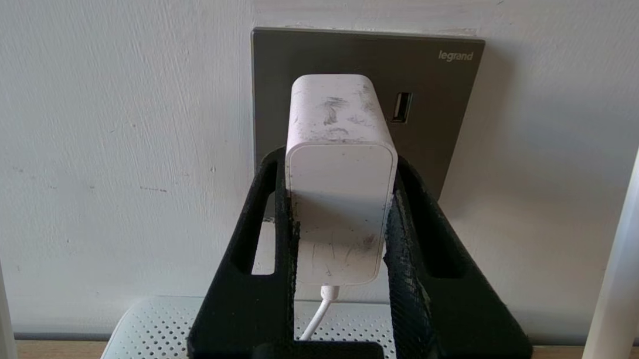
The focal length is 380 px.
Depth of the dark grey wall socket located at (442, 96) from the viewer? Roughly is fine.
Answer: Judging by eye, the dark grey wall socket located at (442, 96) is 160 millimetres from the camera.
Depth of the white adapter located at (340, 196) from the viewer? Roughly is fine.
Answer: Judging by eye, the white adapter located at (340, 196) is 109 millimetres from the camera.
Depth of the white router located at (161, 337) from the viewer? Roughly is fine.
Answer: Judging by eye, the white router located at (161, 337) is 204 millimetres from the camera.
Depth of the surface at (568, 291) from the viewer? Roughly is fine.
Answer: Judging by eye, the surface at (568, 291) is 236 millimetres from the camera.
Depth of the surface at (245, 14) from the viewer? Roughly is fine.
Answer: Judging by eye, the surface at (245, 14) is 150 millimetres from the camera.
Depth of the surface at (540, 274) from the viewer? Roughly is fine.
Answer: Judging by eye, the surface at (540, 274) is 229 millimetres from the camera.
